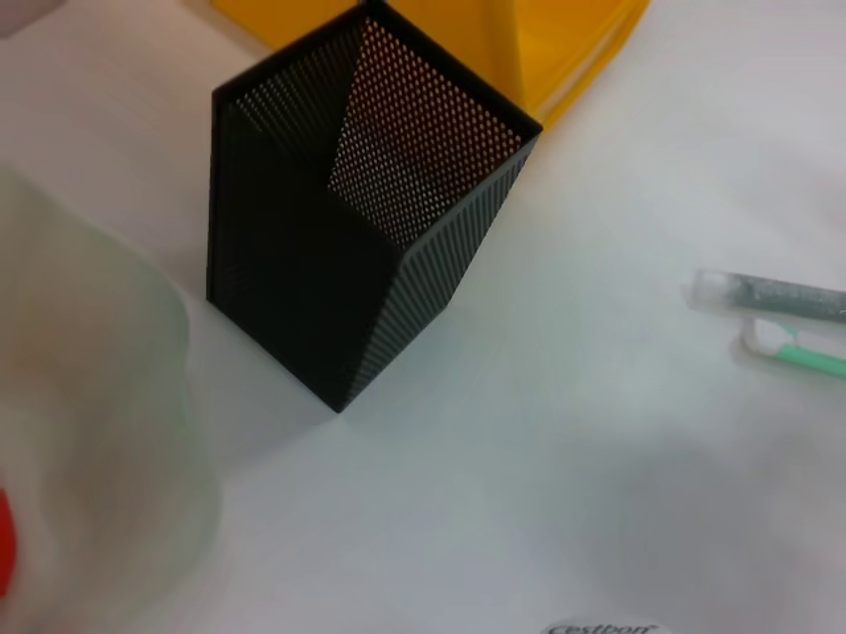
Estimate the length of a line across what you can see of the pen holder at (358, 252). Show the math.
Physical size ≈ 12.7 cm
Edges: (227, 315), (453, 58)
Size in the image = √((453 - 227)² + (315 - 58)²) = 342 px
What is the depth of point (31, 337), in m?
0.268
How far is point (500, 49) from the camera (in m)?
0.301
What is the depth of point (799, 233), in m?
0.416
